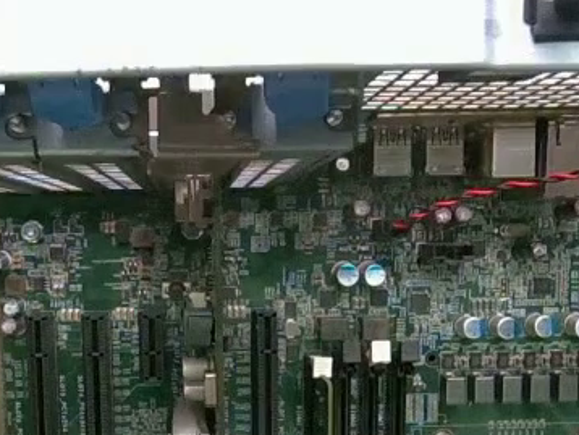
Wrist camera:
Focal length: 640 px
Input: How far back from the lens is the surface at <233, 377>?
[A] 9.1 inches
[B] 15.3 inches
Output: A
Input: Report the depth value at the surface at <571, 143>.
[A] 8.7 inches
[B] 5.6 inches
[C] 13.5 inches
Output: A
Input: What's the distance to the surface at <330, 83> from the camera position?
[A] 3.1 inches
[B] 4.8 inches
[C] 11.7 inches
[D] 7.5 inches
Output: B
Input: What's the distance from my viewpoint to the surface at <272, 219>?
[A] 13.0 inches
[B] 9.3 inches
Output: B
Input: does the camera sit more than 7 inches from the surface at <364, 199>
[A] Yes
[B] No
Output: A
